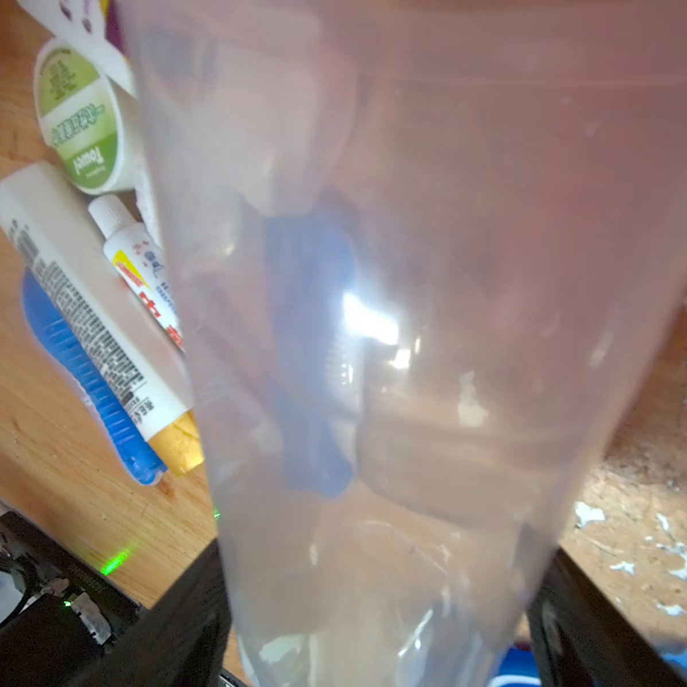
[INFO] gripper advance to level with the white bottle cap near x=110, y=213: 3 in
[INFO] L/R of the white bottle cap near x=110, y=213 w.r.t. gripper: left
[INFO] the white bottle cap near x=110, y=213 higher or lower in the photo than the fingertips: higher
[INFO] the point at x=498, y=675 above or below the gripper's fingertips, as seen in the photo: below
